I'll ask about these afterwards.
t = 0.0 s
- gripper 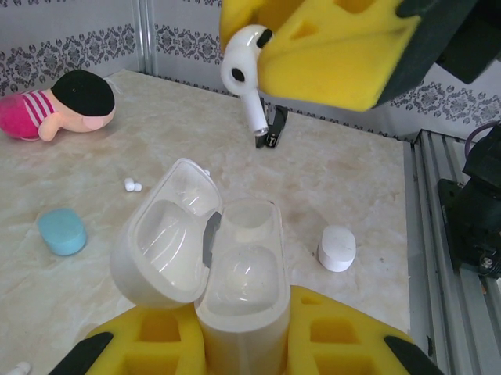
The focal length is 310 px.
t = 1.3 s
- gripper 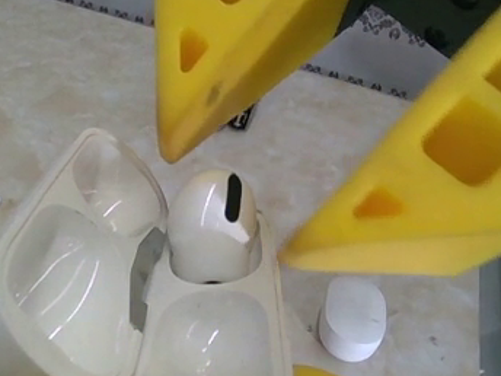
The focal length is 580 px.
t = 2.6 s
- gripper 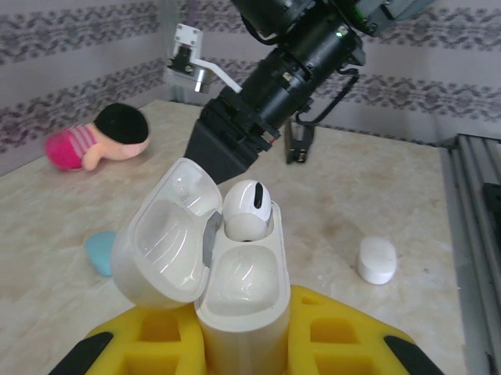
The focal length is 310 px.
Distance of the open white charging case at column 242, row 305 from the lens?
About 6.8 centimetres from the camera.

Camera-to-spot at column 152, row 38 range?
It's 78.7 centimetres away.

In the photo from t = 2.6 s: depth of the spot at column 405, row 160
Roughly 57.7 centimetres from the viewpoint.

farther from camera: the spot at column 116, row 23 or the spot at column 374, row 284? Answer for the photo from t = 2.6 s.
It would be the spot at column 116, row 23.

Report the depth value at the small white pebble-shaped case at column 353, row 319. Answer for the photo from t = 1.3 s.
About 37.1 centimetres.

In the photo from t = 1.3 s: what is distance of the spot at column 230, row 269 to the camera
Maybe 9.0 centimetres.

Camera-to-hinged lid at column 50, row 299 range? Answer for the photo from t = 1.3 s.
Roughly 6.8 centimetres from the viewpoint.

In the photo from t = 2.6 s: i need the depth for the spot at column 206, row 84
Somewhere near 29.8 centimetres.

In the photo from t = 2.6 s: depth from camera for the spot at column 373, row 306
It's about 32.2 centimetres away.

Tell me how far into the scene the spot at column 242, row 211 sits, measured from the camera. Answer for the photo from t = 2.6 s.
It's 9.2 centimetres away.

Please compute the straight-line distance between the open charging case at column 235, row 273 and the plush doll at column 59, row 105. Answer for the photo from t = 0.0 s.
Straight line: 53.4 centimetres.

